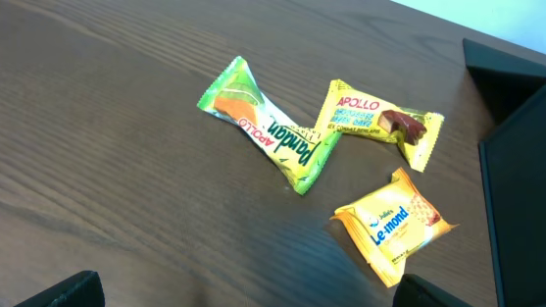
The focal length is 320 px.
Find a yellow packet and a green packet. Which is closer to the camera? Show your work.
Yellow packet: pixel (393, 222), depth ≈ 21.8 cm
Green packet: pixel (297, 146), depth ≈ 24.0 cm
Compare the depths: 21.8 < 24.0
Closer: yellow packet
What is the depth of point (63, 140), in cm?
24.5
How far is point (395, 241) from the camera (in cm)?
21.3
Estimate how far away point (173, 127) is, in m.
0.272
